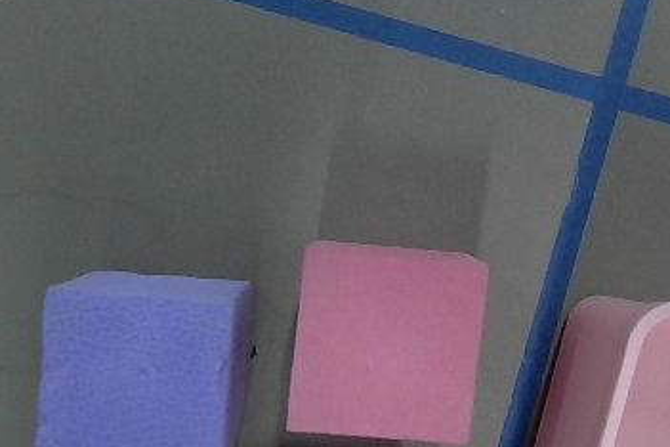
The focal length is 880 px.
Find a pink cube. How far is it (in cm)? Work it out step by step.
Position in the image: (388, 316)
Opposite edges: (378, 437), (397, 249)
Size in pixels = √((397 − 378)² + (437 − 249)²) = 189 px
True size ≈ 6.1 cm
Distance from the camera = focal length × true size ÷ size in pixels = 880 × 6.1 ÷ 189 = 28.4 cm
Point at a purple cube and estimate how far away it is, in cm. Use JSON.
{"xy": [147, 354], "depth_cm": 27.8}
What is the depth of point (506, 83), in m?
0.34
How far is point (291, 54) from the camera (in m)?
0.33
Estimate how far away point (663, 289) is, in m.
0.35
